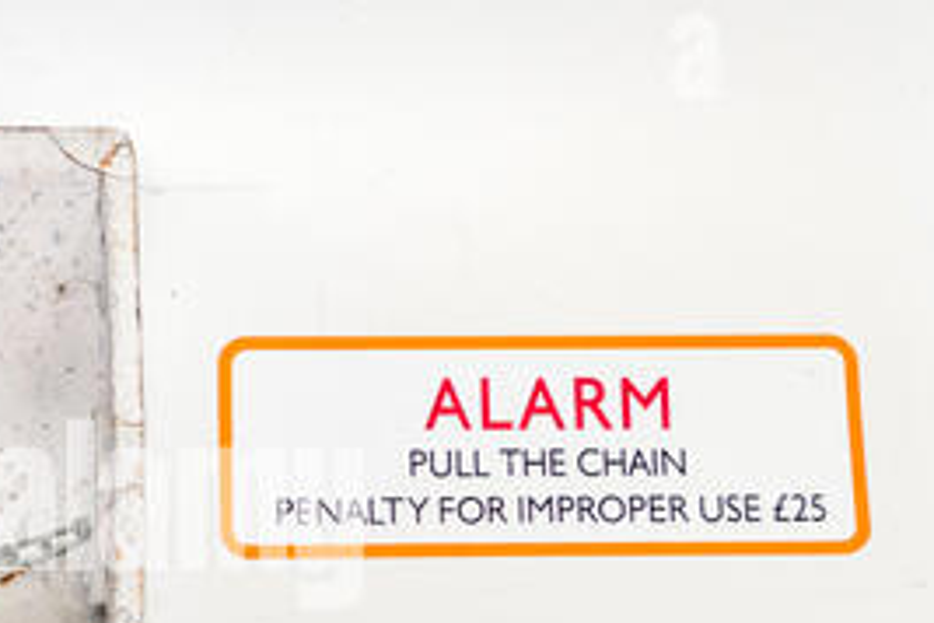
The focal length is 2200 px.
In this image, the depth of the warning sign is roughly 593mm.
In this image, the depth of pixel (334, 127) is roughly 605mm.
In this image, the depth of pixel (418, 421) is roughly 595mm.
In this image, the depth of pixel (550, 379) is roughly 595mm.
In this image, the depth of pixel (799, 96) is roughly 611mm.
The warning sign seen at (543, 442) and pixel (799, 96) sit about 124mm from each other.
